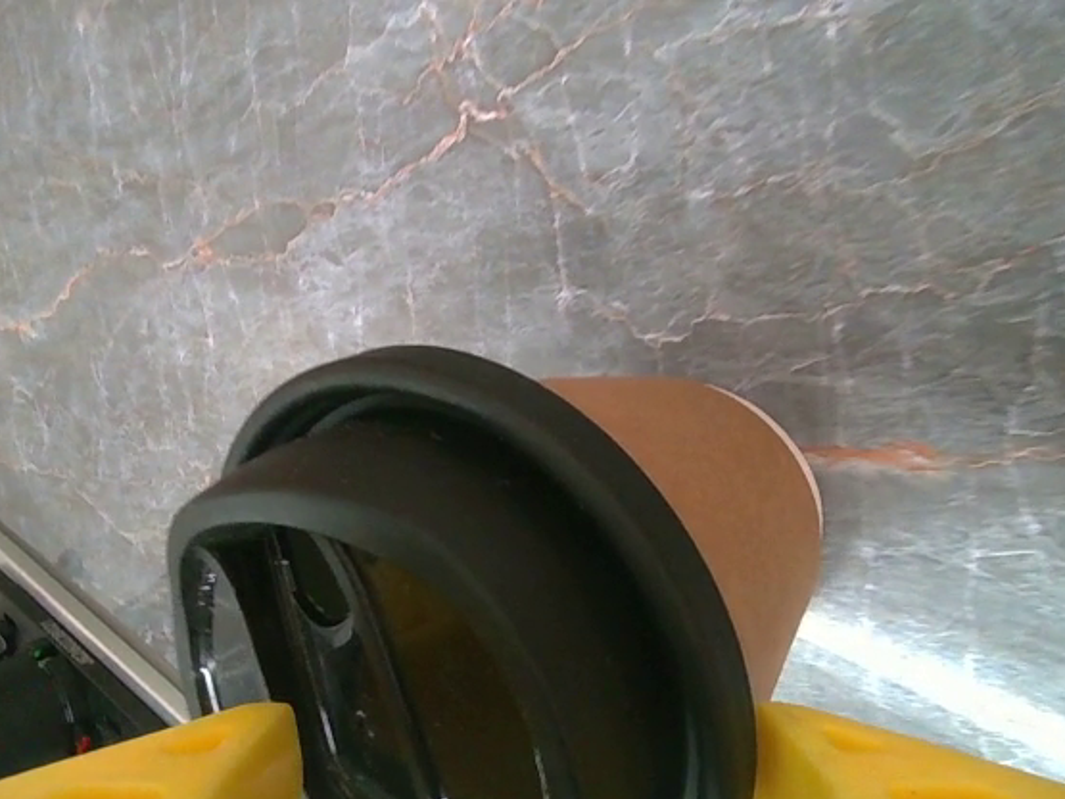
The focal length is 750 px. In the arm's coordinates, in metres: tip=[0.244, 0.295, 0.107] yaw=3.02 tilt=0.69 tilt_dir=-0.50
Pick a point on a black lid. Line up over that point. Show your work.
Black lid: at (476, 636)
Going straight down, the gripper lands at: (523, 737)
Offset right in the picture ≈ 0.004 m
Offset up in the picture ≈ 0.020 m
Picture right, in the arm's axes = (cos(yaw), sin(yaw)) = (cos(3.02), sin(3.02)) = (-0.993, 0.121)
Picture up, in the arm's axes = (-sin(yaw), cos(yaw)) = (-0.121, -0.993)
Move = offset right * picture right + offset up * picture up = 0.004 * (-0.993, 0.121) + 0.020 * (-0.121, -0.993) = (-0.006, -0.019) m
Target = tip + move = (0.244, 0.295) + (-0.006, -0.019) = (0.238, 0.276) m
Distance to move = sqrt((-0.006)^2 + (-0.019)^2) = 0.01992 m
Lined up to begin with (within 0.02 m)? 0.01992 < 0.02, so yes
